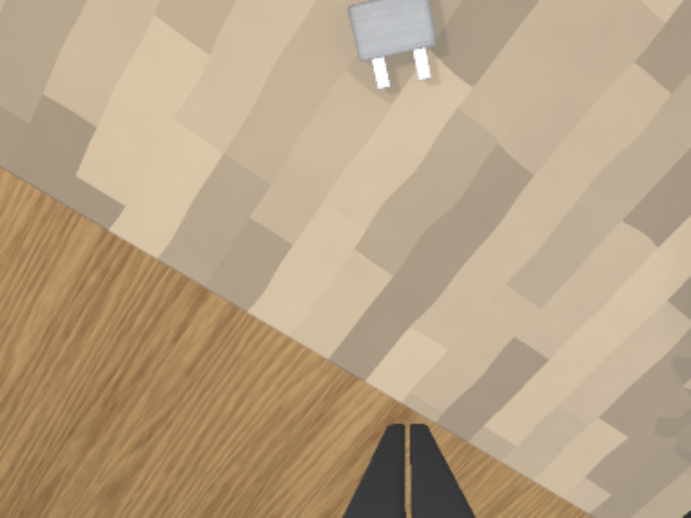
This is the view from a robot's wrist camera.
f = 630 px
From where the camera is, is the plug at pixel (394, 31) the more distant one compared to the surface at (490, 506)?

no

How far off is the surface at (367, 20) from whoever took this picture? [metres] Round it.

0.33 m, roughly.

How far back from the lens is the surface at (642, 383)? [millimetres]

413 mm.

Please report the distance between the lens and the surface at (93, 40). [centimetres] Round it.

About 36 cm.

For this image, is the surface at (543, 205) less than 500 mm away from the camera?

yes

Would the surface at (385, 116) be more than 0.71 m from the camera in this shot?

no

